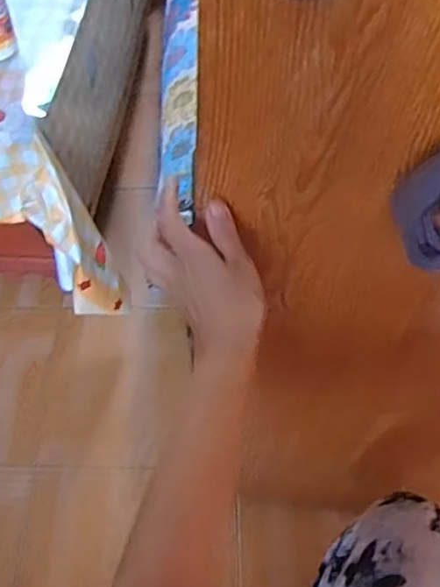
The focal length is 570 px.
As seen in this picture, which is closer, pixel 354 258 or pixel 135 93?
pixel 354 258

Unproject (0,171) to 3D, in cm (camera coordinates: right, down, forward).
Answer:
(-35.0, -19.1, 91.9)

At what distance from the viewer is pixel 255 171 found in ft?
1.606

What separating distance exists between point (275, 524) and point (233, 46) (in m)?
0.837

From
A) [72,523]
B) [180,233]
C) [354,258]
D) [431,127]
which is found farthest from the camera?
[72,523]

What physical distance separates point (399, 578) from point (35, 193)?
0.755 metres

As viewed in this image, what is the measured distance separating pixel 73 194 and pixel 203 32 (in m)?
0.596

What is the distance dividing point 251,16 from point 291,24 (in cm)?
2.5

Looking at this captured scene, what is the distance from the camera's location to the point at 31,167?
3.050ft

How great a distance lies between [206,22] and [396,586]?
0.516 m

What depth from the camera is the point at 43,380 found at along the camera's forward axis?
1190mm

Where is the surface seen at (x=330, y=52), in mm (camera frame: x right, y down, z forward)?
(68, -151, 417)

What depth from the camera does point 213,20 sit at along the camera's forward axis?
1.327 feet

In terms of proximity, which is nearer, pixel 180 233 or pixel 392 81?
pixel 392 81

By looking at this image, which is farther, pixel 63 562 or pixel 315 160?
pixel 63 562

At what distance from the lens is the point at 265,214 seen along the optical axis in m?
0.521

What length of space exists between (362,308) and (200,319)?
0.203 meters

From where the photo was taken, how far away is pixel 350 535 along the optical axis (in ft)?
2.104

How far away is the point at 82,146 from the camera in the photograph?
1135mm

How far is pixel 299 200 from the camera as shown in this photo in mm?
507

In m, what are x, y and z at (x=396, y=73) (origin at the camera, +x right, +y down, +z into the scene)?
(0.111, -0.138, 0.425)

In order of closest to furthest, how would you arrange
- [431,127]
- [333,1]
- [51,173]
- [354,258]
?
[333,1]
[431,127]
[354,258]
[51,173]

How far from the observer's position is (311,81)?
1.417ft
